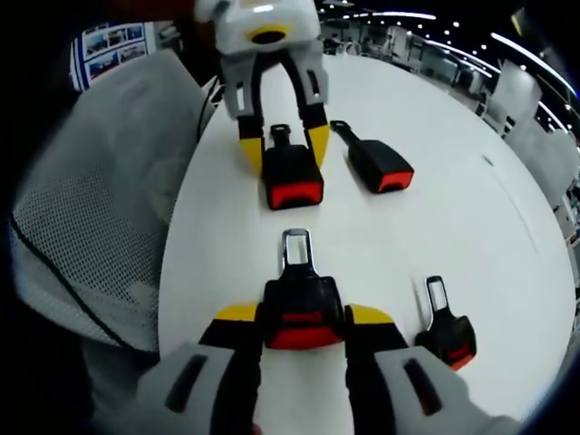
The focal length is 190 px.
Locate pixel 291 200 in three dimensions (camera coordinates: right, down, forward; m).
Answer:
(-0.004, -0.018, 0.166)

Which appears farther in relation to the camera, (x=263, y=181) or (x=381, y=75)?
(x=381, y=75)

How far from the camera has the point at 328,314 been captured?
3.97 inches

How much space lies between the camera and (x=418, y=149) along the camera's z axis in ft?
0.798

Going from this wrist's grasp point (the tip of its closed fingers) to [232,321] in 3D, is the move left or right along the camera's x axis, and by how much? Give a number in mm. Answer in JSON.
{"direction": "left", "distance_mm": 35}

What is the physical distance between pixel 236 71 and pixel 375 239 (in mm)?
192

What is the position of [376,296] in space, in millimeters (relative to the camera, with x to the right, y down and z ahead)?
(61, 57, 128)

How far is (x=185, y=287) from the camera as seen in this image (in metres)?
0.130

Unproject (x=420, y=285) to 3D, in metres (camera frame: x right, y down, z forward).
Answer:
(0.105, 0.053, 0.131)

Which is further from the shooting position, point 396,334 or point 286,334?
point 286,334

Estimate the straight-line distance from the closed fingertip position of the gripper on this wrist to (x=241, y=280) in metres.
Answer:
0.049

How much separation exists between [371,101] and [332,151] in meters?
0.259

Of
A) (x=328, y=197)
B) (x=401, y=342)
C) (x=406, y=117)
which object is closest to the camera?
(x=401, y=342)

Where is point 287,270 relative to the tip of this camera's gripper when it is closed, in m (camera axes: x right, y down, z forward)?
(-0.010, -0.028, 0.006)

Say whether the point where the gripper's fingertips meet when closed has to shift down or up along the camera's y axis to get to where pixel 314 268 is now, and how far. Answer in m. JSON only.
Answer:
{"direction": "up", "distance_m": 0.028}

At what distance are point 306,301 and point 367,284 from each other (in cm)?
5.5

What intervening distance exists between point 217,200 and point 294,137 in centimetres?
13.6

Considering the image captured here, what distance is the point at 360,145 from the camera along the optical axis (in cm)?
19.2

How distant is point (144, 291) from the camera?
0.425 ft

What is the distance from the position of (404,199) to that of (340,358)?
0.544 feet

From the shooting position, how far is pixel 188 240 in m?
0.154

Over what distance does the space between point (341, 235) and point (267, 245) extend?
2.43 inches

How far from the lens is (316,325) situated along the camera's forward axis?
0.318 ft

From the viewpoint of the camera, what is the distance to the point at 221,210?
0.173m

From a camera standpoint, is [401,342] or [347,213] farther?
[347,213]

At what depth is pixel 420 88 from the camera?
568 mm

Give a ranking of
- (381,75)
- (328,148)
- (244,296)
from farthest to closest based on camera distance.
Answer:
(381,75), (328,148), (244,296)
